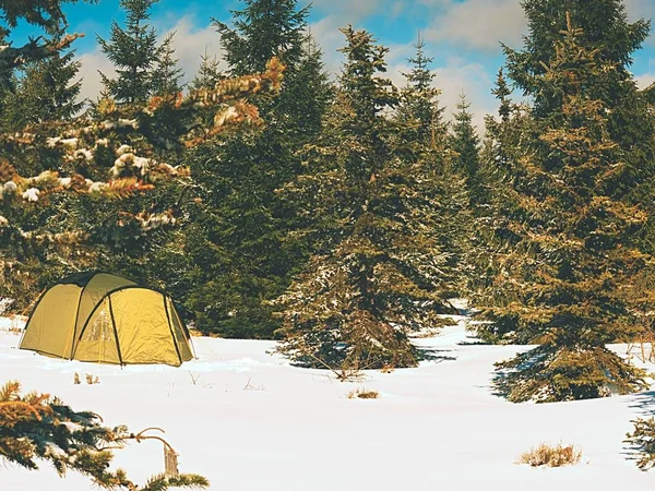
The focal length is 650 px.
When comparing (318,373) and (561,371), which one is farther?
(318,373)

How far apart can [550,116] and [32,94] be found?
2446cm

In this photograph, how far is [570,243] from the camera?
519 inches

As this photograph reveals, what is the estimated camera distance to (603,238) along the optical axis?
13.6m

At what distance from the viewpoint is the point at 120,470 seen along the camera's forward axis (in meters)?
3.90

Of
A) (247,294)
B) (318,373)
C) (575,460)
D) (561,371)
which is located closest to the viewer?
(575,460)

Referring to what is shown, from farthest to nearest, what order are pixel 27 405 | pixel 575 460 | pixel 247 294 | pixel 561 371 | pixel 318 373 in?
pixel 247 294 → pixel 318 373 → pixel 561 371 → pixel 575 460 → pixel 27 405

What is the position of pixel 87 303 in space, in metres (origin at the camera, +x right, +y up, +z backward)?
(-6.06, -1.48, -16.42)

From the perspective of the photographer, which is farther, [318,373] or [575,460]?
[318,373]

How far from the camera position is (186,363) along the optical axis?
16906mm

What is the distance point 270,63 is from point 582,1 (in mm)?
22475

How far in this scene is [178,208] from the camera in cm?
407

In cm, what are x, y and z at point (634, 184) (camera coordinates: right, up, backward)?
(1024, 202, -2164)

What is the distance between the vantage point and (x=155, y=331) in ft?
55.3

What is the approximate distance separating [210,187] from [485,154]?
10.6 meters

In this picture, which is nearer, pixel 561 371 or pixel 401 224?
pixel 561 371

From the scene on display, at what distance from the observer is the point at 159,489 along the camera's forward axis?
156 inches

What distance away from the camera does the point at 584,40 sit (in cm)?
2252

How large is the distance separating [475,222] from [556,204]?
8.73 meters

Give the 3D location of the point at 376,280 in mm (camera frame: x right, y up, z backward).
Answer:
(1310, -956, -17516)

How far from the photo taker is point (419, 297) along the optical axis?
17391 millimetres

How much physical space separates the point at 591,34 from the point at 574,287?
43.8 feet

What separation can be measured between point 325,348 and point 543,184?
7406 mm
